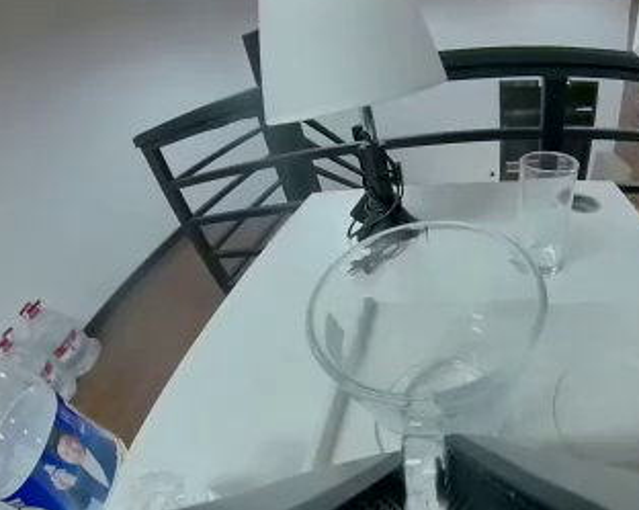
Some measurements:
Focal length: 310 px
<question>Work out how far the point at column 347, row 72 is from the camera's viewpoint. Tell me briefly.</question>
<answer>Looks like 0.271 m.</answer>
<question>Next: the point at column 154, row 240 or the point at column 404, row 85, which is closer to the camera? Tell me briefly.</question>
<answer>Going with the point at column 404, row 85.</answer>
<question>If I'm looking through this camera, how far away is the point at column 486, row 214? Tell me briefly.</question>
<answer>I'd say 0.430 m.</answer>
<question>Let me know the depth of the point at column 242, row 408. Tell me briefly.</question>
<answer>Around 0.289 m.</answer>
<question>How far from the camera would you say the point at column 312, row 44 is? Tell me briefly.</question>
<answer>Somewhere near 0.271 m.</answer>
